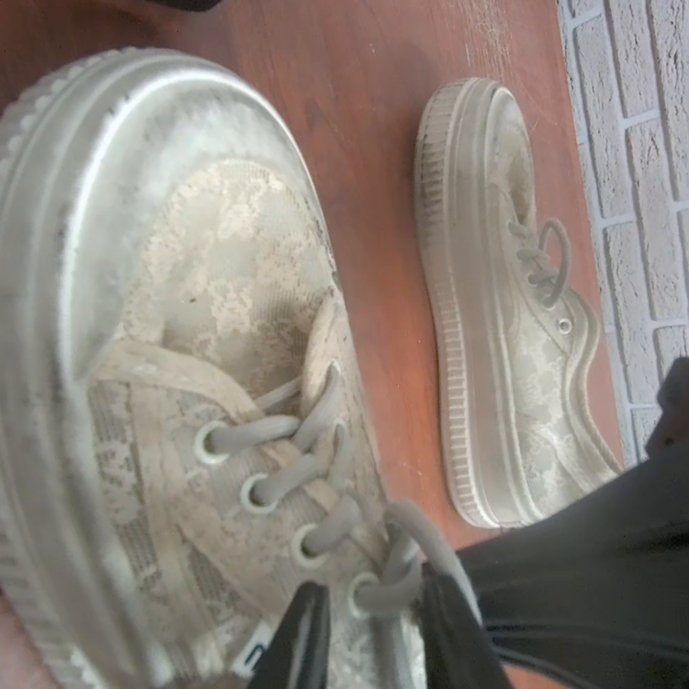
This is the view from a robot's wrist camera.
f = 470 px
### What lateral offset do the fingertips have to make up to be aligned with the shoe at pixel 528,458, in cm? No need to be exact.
Something like 8 cm right.

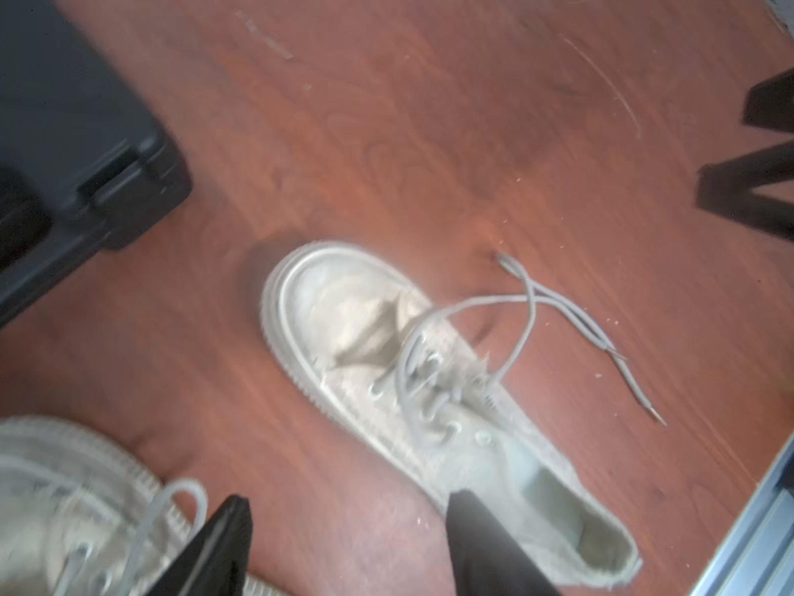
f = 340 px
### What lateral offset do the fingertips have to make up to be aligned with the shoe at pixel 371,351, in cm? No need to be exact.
Something like 1 cm right.

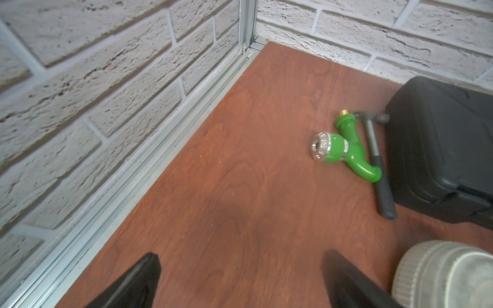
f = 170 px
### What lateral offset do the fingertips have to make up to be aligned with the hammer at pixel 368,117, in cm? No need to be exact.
Something like 21 cm right.

